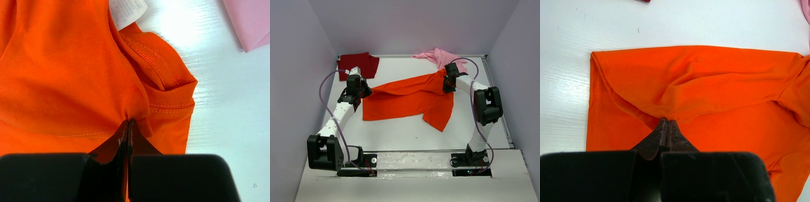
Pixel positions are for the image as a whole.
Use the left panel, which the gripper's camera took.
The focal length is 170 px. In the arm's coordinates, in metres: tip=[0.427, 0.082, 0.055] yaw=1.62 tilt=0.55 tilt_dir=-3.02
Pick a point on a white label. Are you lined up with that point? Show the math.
White label: at (126, 13)
Where the gripper would land: (131, 115)
Offset right in the image ≈ -0.002 m
Offset up in the image ≈ 0.091 m
Image right, in the arm's axes = (cos(yaw), sin(yaw)) = (cos(1.62), sin(1.62)) = (-0.049, 0.999)
Image up, in the arm's axes = (-sin(yaw), cos(yaw)) = (-0.999, -0.049)
Move = offset right · image right + offset up · image up = -0.002 · (-0.049, 0.999) + 0.091 · (-0.999, -0.049) = (-0.091, -0.006) m
New position = tip + move = (0.427, 0.082) + (-0.091, -0.006) = (0.336, 0.076) m
Distance to move = √((-0.091)² + (-0.006)²) = 0.091 m
Lined up (within 0.02 m)? 0.091 ≥ 0.02, so no
